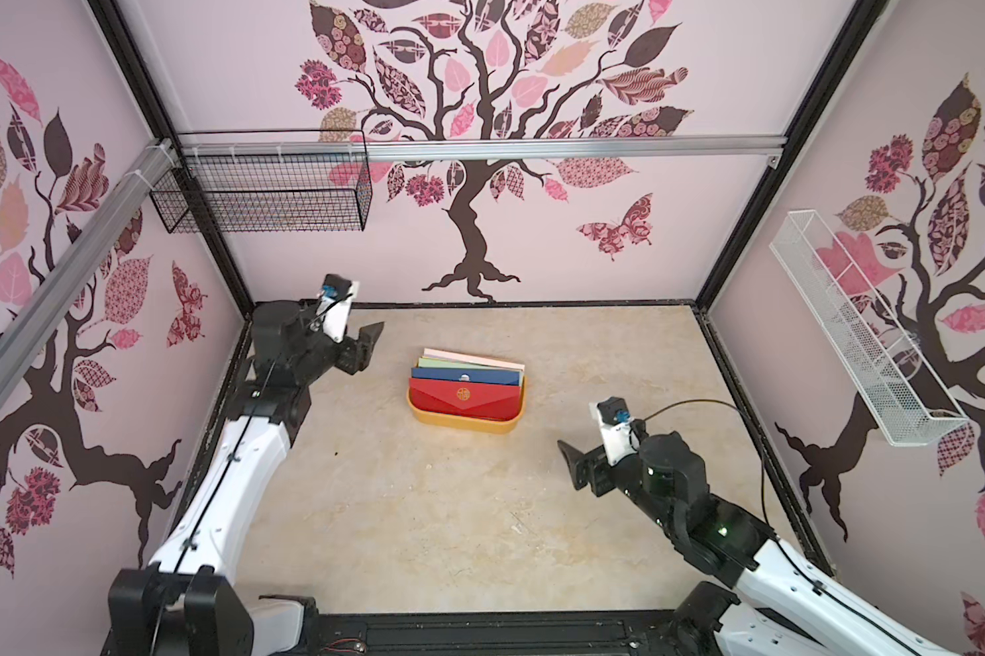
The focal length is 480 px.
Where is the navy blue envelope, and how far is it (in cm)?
(487, 376), 98.5 cm
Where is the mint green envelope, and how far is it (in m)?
(424, 362), 1.026 m
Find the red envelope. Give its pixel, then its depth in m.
(452, 398), 0.948 m
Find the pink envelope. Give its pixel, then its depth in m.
(451, 357), 1.048 m
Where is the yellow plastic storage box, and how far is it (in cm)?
(432, 417), 95.9 cm
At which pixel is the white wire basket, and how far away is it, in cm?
(886, 374), 76.0 cm
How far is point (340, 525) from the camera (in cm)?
88.7
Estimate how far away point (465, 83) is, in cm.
88.7
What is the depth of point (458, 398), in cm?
94.4
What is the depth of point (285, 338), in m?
0.583
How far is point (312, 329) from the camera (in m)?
0.713
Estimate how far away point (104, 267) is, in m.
0.772
